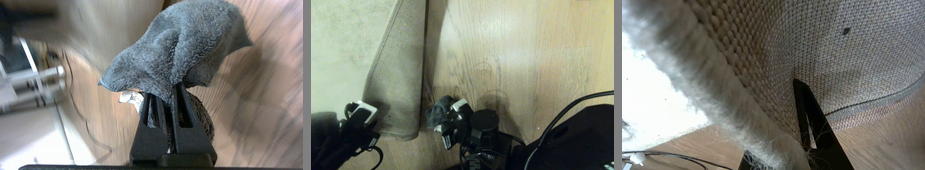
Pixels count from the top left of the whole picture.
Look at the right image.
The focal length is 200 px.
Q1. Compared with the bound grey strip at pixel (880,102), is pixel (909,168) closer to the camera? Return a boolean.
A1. False

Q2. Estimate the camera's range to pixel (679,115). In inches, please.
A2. About 19.0 inches.

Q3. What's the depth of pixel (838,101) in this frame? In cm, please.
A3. About 17.1 centimetres.

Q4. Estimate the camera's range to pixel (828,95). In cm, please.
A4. About 16.5 centimetres.

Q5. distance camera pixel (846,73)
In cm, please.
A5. About 15.8 centimetres.

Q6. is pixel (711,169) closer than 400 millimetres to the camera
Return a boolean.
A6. False

